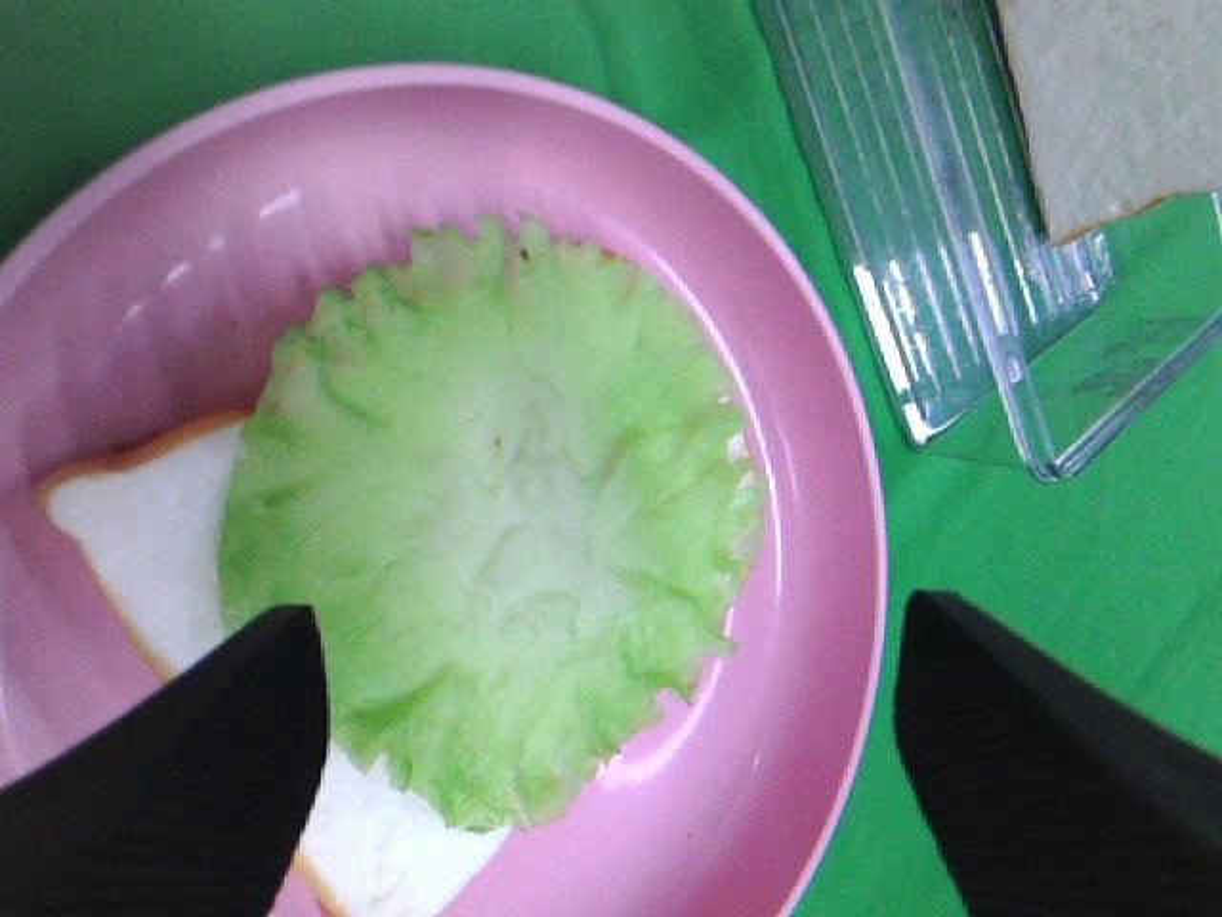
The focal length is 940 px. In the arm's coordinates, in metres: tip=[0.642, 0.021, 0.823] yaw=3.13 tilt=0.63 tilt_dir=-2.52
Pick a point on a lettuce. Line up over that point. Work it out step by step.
Lettuce: at (485, 593)
Where the gripper would land: (421, 581)
Gap right in the image: about 0.014 m
Gap up in the image: about -0.003 m
Image right, in the arm's axes = (cos(yaw), sin(yaw)) = (cos(3.13), sin(3.13)) = (-1.000, 0.012)
Image up, in the arm's axes = (-sin(yaw), cos(yaw)) = (-0.012, -1.000)
Move = gap right * image right + gap up * image up = 0.014 * (-1.000, 0.012) + (-0.003) * (-0.012, -1.000) = (-0.014, 0.003) m
Goal = tip + move = (0.642, 0.021) + (-0.014, 0.003) = (0.628, 0.024) m
Distance to move = sqrt((-0.014)^2 + 0.003^2) = 0.014 m
Already lined up (within 0.02 m)? 0.014 < 0.02, so yes
